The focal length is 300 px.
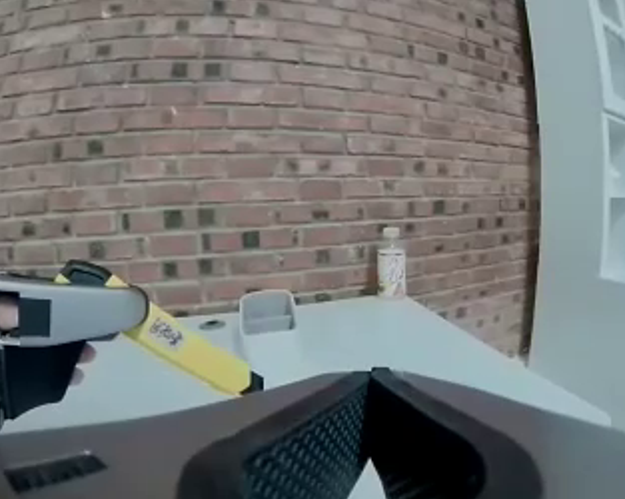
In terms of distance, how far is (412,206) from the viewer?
2.623 ft

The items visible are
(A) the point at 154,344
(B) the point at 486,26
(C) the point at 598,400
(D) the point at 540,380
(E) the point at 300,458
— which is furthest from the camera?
(B) the point at 486,26

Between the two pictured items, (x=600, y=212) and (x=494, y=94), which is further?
(x=494, y=94)

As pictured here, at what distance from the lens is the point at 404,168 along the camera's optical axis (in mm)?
777

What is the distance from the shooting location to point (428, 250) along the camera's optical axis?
83.1 centimetres

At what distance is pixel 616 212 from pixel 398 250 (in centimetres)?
71.4

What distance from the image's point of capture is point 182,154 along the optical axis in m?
0.669

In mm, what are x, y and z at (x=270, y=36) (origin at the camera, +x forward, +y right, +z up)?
(654, -123, 520)

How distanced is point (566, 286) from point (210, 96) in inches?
45.68

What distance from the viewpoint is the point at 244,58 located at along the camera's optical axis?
0.654m

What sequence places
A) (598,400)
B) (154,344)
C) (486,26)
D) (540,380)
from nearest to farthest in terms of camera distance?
(154,344) < (540,380) < (598,400) < (486,26)

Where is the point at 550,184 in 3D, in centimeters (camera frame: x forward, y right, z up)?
(77.9, 76.8, 20.4)

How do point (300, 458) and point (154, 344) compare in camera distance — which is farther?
point (154, 344)

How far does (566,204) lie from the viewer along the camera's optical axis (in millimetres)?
730

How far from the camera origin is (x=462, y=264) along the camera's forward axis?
2.836ft

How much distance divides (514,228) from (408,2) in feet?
2.693

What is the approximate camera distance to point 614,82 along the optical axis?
554 mm

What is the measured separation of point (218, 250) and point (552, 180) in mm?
1014

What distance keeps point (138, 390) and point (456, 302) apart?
2.787 ft

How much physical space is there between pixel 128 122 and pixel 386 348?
728 mm

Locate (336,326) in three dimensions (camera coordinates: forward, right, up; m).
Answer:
(0.614, 0.046, -0.158)

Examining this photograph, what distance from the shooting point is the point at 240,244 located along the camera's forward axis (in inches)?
28.65
